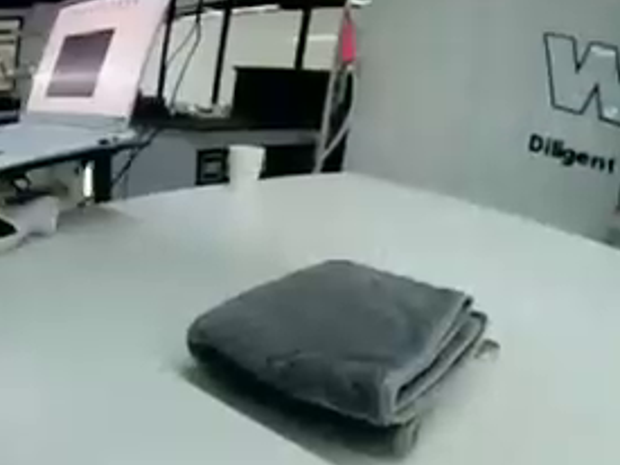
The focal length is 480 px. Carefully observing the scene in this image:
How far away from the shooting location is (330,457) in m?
0.262

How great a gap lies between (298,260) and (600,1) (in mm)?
2595

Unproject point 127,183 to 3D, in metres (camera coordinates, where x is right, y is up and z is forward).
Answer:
(-0.927, 0.269, 2.303)

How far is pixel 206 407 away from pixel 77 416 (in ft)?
0.296

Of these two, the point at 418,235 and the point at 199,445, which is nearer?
the point at 199,445

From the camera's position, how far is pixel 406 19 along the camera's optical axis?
112.61 inches

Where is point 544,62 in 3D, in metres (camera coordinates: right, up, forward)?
(1.272, 1.021, 2.364)

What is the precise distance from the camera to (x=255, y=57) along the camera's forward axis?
431.3 centimetres

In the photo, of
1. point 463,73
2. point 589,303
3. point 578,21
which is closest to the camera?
point 589,303

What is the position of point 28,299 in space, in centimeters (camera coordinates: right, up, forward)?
(-29.4, -5.5, 43.0)

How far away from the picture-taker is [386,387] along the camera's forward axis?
27.1 centimetres

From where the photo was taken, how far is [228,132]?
98.75 inches

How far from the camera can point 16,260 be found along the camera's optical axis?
525 millimetres

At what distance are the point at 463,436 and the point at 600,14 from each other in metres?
2.736

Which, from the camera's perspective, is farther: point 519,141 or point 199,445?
point 519,141

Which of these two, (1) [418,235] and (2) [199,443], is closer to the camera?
(2) [199,443]

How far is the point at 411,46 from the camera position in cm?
285.5

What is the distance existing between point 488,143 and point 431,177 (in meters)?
0.414

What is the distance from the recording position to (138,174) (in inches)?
90.96

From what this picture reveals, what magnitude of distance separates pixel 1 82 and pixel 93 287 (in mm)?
4660

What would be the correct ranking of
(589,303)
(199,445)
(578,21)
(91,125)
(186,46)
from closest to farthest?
(199,445)
(589,303)
(91,125)
(578,21)
(186,46)

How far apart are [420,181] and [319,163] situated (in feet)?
2.189

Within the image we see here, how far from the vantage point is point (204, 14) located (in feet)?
15.553
